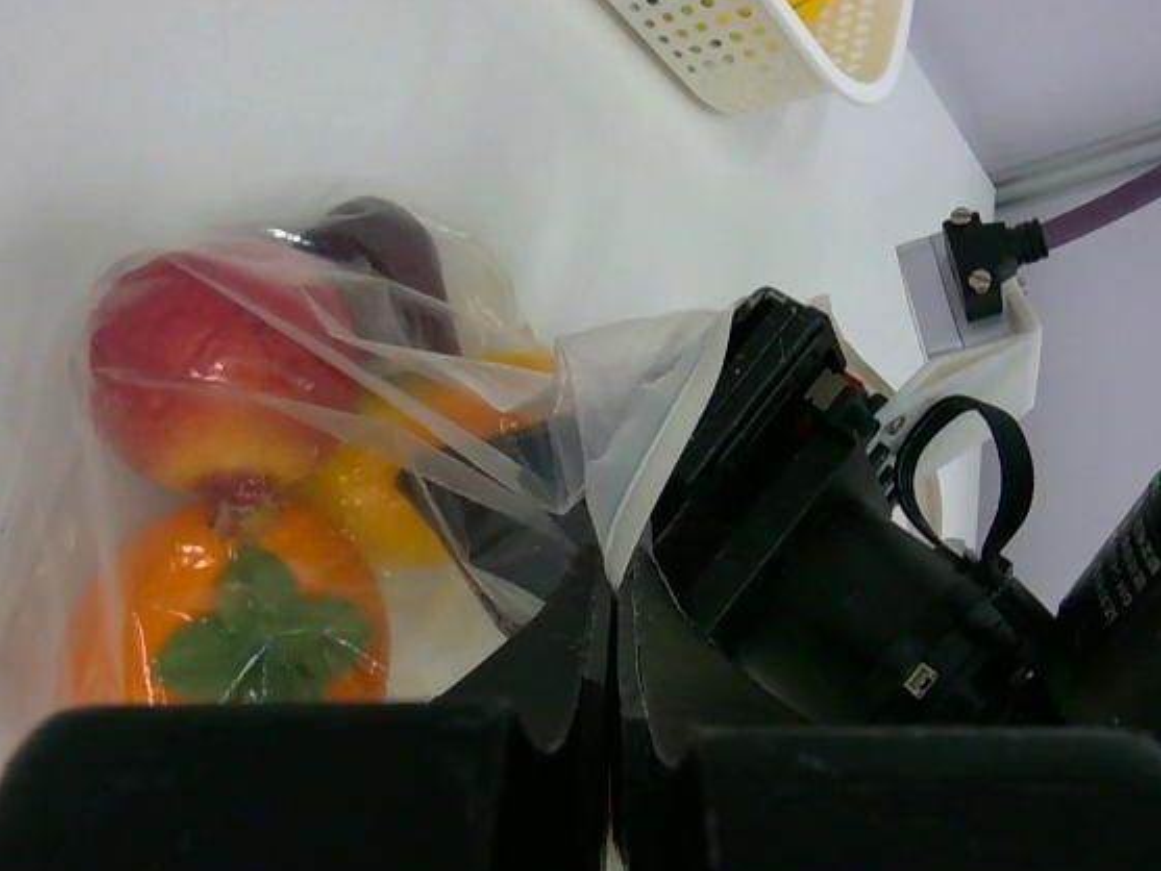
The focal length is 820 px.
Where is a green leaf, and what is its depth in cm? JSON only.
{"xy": [203, 661], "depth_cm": 20.3}
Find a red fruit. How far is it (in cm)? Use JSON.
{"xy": [203, 332], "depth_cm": 20.7}
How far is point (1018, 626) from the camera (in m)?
0.177
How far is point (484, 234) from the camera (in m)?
0.333
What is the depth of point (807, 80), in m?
0.396
